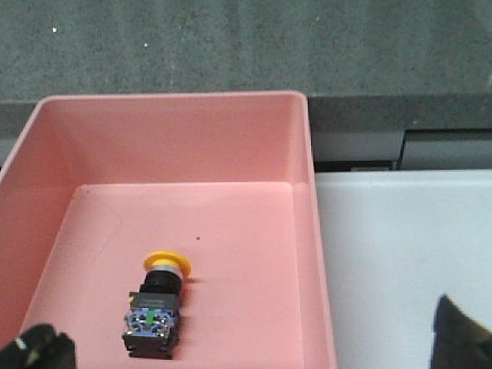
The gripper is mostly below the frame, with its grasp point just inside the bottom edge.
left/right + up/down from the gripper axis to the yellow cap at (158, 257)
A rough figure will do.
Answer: 7 centimeters to the left, 12 centimeters down
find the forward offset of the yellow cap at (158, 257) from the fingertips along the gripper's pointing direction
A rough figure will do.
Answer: roughly 30 centimeters
